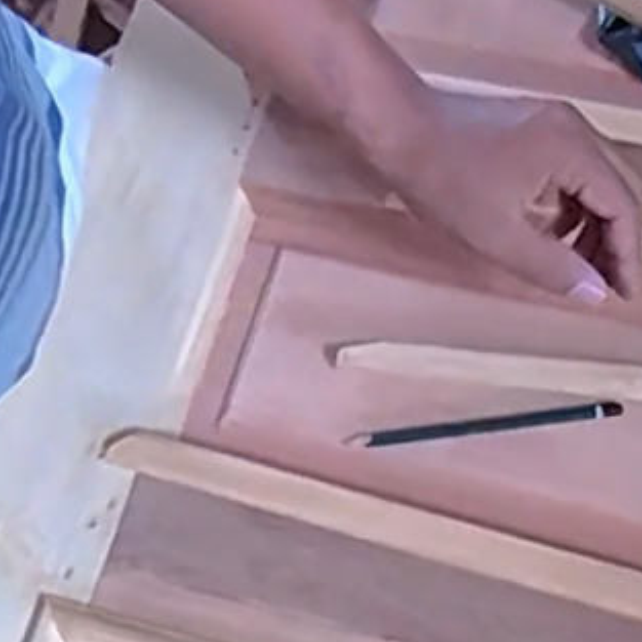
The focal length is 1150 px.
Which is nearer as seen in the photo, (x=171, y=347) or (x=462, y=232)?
(x=462, y=232)

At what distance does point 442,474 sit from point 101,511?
18.6cm

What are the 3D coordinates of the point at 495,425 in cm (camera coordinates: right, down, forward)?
(9.8, 5.8, 64.9)

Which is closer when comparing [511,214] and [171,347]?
[511,214]

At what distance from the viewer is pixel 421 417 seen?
25.41 inches

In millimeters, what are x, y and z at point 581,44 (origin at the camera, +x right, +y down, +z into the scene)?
(173, -184, 746)

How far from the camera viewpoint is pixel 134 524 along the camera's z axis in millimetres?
637

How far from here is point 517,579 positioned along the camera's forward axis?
606 mm

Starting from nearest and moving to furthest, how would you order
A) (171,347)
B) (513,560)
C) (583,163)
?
(583,163)
(513,560)
(171,347)

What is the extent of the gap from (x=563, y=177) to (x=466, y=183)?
48mm

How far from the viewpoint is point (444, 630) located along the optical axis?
0.60 meters

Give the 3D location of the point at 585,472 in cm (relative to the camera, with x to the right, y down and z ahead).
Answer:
(14.5, 8.3, 63.5)

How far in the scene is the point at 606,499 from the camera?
626 millimetres

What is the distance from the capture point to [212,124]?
73.2 cm

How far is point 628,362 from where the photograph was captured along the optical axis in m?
0.65

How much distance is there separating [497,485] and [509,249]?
144 millimetres

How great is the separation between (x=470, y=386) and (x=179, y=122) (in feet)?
0.82

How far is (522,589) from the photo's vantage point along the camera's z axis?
0.60m

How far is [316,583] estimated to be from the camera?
24.35 inches

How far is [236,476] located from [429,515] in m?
0.11

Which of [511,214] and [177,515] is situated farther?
[177,515]

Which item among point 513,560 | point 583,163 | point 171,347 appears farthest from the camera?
point 171,347

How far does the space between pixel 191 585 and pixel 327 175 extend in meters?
0.26
